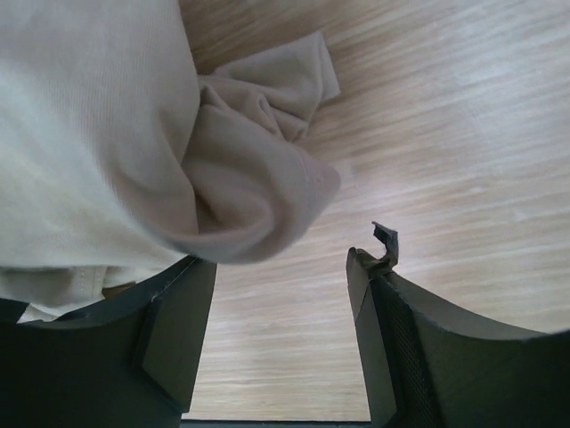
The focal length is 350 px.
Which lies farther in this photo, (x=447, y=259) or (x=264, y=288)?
(x=264, y=288)

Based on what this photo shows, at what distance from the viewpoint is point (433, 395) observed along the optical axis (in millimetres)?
66

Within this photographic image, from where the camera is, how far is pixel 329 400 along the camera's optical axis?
297mm

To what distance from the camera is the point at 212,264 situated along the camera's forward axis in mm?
140

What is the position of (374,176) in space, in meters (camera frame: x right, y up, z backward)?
(0.044, 0.018, -0.176)

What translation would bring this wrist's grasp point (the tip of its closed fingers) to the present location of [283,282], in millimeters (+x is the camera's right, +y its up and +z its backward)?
(1, -27, -80)

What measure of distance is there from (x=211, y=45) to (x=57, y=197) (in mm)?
92

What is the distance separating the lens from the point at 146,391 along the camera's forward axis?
79 mm

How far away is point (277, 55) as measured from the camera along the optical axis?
14.9cm

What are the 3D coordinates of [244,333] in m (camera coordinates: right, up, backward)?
(-0.032, -0.092, -0.268)

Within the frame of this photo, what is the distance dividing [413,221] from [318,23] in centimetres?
10.8

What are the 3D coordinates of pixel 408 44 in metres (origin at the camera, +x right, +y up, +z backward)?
(0.050, 0.069, -0.141)

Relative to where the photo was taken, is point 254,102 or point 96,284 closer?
point 254,102

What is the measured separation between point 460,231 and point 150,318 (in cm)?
16.1

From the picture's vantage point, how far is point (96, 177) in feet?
0.314

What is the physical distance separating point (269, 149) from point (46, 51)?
0.229ft

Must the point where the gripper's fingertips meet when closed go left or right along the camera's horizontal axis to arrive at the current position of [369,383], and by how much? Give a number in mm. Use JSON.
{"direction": "right", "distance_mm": 31}

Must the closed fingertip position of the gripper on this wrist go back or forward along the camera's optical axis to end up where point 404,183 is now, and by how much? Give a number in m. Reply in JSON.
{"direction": "forward", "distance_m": 0.025}

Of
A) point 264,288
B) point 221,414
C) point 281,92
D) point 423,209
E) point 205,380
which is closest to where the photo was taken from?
point 281,92

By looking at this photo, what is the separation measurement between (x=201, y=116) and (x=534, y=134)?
0.140 meters

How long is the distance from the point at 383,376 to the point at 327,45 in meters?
0.128

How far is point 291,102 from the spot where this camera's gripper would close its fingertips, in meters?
0.066

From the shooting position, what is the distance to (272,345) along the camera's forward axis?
0.884 ft

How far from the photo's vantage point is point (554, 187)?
16.0cm

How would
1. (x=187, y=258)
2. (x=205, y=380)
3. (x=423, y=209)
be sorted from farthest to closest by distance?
(x=205, y=380) → (x=423, y=209) → (x=187, y=258)

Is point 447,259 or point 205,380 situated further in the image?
point 205,380

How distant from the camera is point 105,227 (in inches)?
5.63
